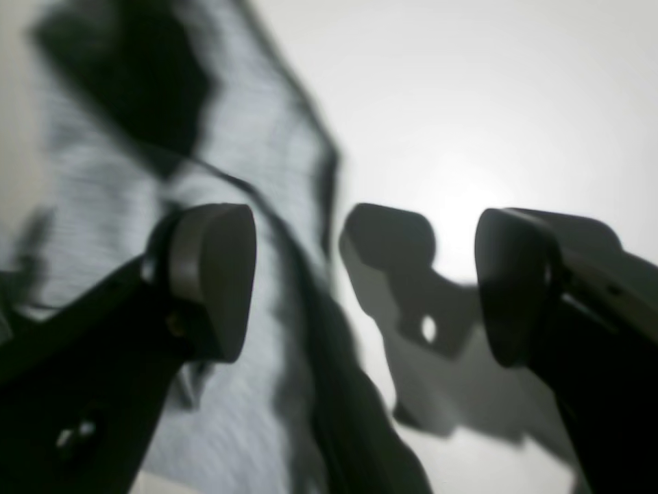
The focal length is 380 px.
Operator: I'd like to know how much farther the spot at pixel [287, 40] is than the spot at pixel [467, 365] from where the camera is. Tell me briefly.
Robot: I'd say 1.3 in.
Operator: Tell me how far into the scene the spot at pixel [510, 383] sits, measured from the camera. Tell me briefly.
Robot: Roughly 4.9 in.
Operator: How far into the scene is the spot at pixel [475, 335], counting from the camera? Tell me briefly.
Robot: The spot at pixel [475, 335] sits about 5.1 in away.
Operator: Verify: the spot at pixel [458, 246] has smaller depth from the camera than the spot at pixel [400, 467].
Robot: Yes.
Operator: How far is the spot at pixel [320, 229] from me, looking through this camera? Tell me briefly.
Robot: 6.1 in or so.
